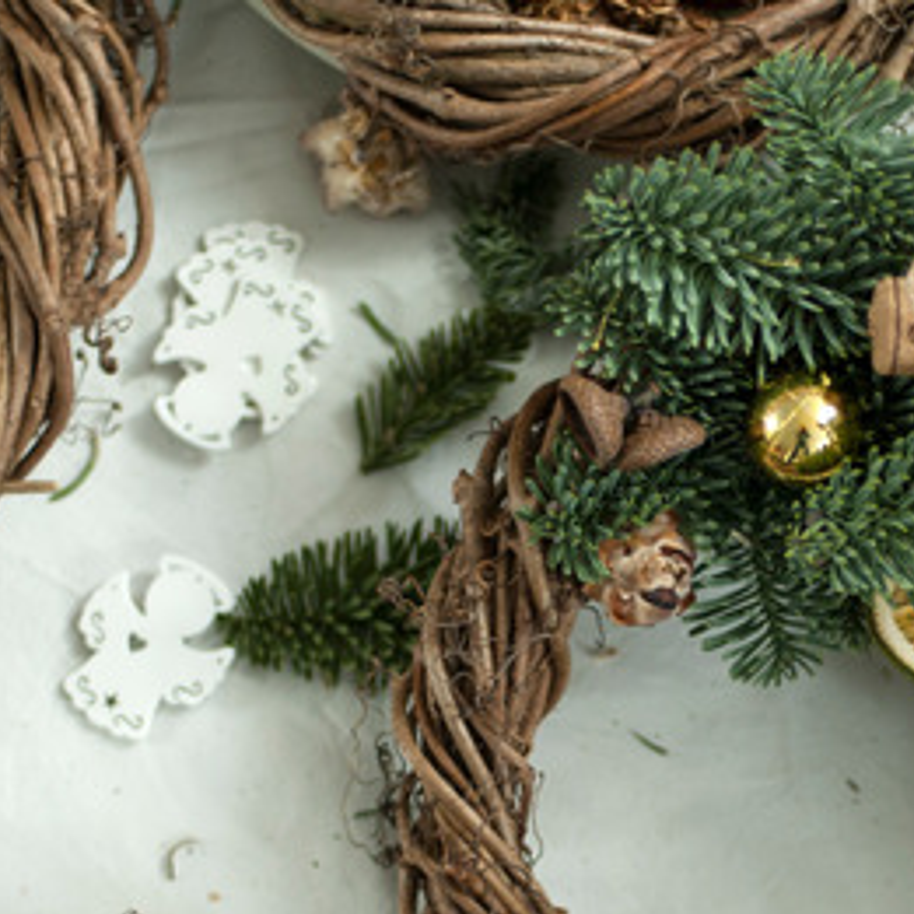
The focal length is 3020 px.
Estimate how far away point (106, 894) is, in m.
0.768
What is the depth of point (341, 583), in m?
0.758
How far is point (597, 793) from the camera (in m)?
0.774
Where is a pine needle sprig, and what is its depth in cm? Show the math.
Pixel: (337, 604)
Edge pixels: (236, 649), (453, 541)
Apparent size = sqrt((453 - 236)^2 + (649 - 541)^2) = 242 px
True size ≈ 6.1 cm
Distance = focal length * true size / apparent size = 3020 * 6.1 / 242 = 76.1 cm
